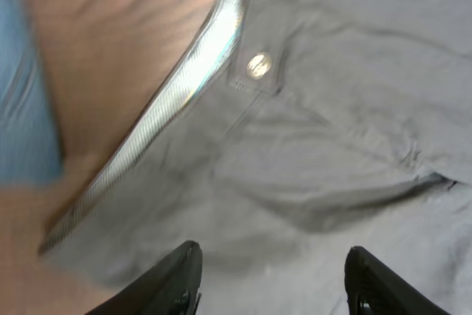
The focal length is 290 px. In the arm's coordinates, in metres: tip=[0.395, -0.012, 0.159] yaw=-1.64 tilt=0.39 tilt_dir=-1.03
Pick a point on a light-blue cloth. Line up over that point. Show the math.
Light-blue cloth: at (23, 149)
Spot straight below the gripper: (212, 148)
Gap right in the picture: about -0.122 m
Gap up in the picture: about 0.013 m
Picture right, in the arm's axes = (cos(yaw), sin(yaw)) = (cos(-1.64), sin(-1.64)) = (-0.069, -0.998)
Picture up, in the arm's axes = (-sin(yaw), cos(yaw)) = (0.998, -0.069)
Move = gap right * picture right + gap up * picture up = -0.122 * (-0.069, -0.998) + 0.013 * (0.998, -0.069) = (0.021, 0.121) m
Goal = tip + move = (0.395, -0.012) + (0.021, 0.121) = (0.416, 0.109) m
Length of the move = sqrt(0.021^2 + 0.121^2) = 0.123 m
Already lined up (within 0.02 m)? 0.123 >= 0.02, so no
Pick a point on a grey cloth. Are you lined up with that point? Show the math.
Grey cloth: at (376, 149)
Spot straight below the gripper: (212, 148)
Gap right in the picture: about 0.167 m
Gap up in the picture: about -0.012 m
Picture right, in the arm's axes = (cos(yaw), sin(yaw)) = (cos(-1.64), sin(-1.64)) = (-0.069, -0.998)
Picture up, in the arm's axes = (-sin(yaw), cos(yaw)) = (0.998, -0.069)
Move = gap right * picture right + gap up * picture up = 0.167 * (-0.069, -0.998) + (-0.012) * (0.998, -0.069) = (-0.023, -0.166) m
Goal = tip + move = (0.395, -0.012) + (-0.023, -0.166) = (0.372, -0.178) m
Length of the move = sqrt((-0.023)^2 + (-0.166)^2) = 0.168 m
Lined up (within 0.02 m)? 0.168 >= 0.02, so no
